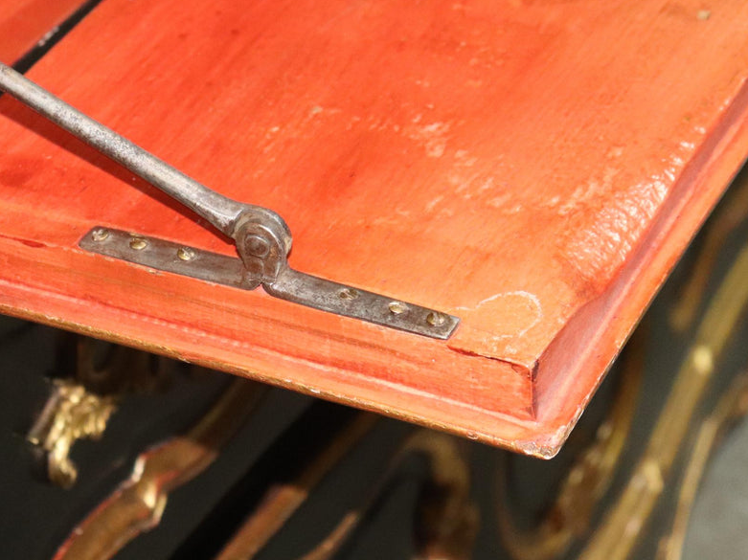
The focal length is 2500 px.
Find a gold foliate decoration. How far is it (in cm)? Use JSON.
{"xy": [69, 426], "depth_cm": 112.1}
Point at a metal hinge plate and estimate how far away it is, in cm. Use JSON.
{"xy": [277, 288], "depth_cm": 87.2}
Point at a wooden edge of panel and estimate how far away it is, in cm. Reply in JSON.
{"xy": [199, 348], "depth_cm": 89.4}
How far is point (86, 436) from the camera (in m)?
1.14
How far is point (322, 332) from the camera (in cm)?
87.2
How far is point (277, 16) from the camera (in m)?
1.03
